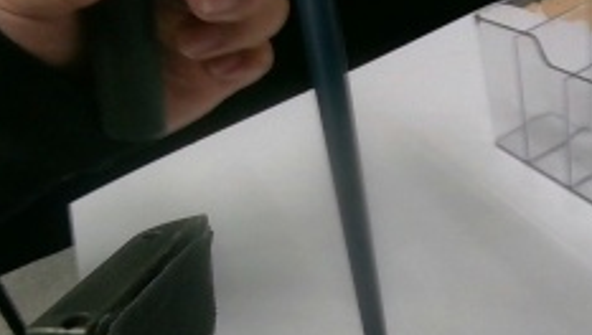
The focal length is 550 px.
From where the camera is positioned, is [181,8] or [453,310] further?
[453,310]

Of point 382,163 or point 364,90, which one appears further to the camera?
point 364,90

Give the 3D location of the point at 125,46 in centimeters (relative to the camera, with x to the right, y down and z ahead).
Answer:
(-5.7, -4.1, 20.4)

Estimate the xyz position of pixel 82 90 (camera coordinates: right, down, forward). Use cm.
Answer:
(-8.2, -2.9, 23.2)

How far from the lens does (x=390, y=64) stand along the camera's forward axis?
22.57 inches

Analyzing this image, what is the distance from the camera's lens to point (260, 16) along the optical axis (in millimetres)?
207

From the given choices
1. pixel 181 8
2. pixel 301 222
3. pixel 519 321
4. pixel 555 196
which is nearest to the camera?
pixel 181 8

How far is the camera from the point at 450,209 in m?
0.359

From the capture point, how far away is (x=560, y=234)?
30.7 cm

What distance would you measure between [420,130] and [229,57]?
0.871ft

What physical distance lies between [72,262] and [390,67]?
1352 millimetres

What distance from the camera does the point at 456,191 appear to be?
0.374 m

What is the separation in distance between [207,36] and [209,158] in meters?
0.339

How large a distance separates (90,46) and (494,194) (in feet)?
0.843

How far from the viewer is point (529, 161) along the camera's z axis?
14.29 inches

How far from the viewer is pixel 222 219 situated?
44.6 cm

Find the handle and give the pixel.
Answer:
[344, 173]

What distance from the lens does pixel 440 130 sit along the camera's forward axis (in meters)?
0.442
